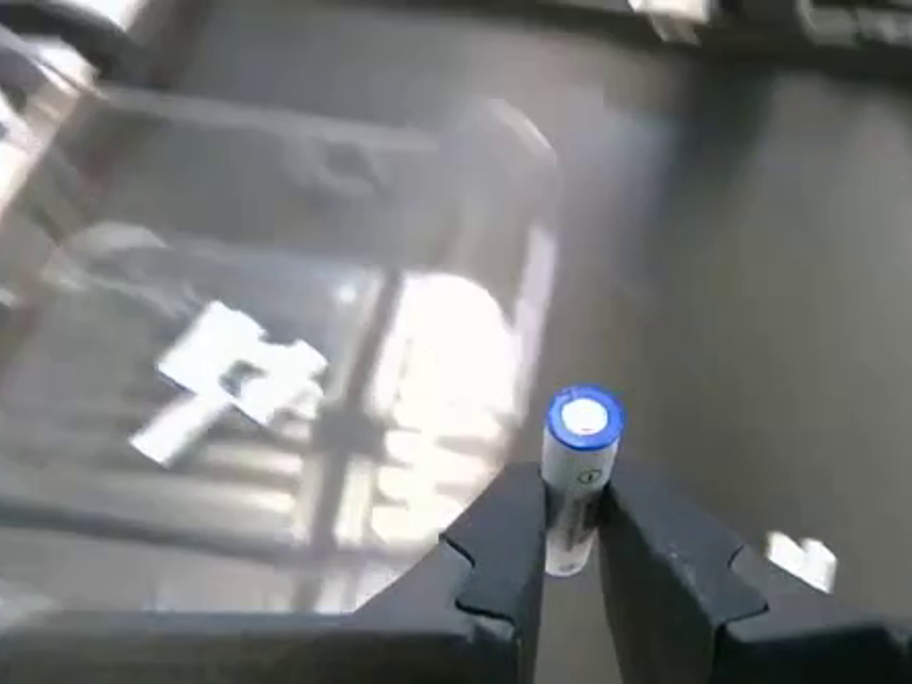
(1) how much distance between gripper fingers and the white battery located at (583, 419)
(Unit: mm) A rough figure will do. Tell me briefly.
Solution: roughly 25 millimetres
